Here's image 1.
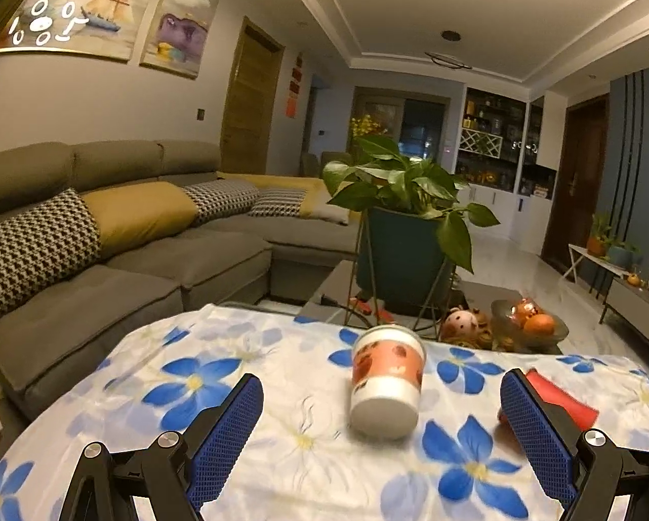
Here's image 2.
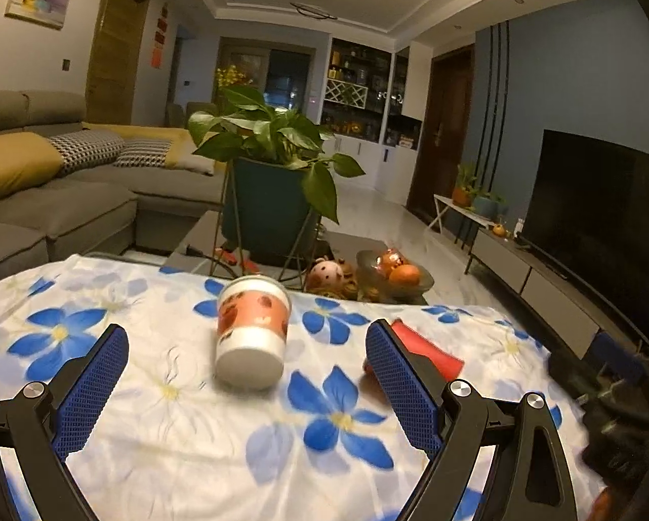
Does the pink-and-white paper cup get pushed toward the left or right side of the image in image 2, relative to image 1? left
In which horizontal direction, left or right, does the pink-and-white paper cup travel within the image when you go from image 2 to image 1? right
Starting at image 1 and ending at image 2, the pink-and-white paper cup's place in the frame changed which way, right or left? left
